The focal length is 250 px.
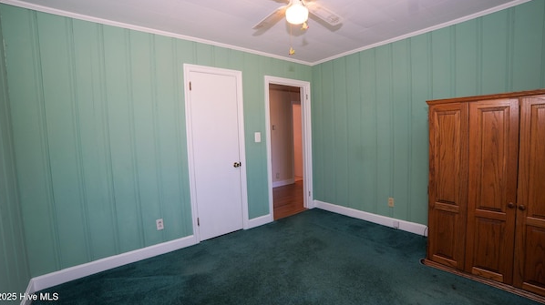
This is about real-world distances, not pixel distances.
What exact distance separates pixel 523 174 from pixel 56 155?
13.5 feet

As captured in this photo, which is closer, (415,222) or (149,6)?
(149,6)

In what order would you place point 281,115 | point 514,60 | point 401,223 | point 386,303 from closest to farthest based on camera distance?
point 386,303 < point 514,60 < point 401,223 < point 281,115

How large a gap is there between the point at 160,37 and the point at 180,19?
0.46 meters

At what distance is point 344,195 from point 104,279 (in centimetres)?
328

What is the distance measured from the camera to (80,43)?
8.12 ft

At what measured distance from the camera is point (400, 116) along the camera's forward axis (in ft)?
10.8

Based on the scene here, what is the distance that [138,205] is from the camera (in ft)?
9.32

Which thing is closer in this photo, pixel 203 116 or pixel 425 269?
pixel 425 269

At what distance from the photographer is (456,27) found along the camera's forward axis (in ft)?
8.95

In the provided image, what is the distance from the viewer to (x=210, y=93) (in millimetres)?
3270

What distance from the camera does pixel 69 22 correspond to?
2.42 metres

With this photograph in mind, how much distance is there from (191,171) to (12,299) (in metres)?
1.76

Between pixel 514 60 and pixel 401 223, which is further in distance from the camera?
pixel 401 223

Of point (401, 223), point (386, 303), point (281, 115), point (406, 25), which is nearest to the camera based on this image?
point (386, 303)

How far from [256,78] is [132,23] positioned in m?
1.64

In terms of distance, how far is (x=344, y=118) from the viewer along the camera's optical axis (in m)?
3.99

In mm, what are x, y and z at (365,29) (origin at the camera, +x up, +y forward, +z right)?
(1469, 2919, 1107)

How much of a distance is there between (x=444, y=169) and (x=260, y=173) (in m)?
2.35

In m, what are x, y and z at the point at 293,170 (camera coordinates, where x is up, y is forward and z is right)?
(-0.49, 6.82, 0.60)

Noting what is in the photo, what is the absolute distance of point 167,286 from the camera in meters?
2.37

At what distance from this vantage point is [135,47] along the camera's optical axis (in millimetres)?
2748

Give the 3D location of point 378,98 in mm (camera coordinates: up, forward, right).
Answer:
(772, 3515, 1524)
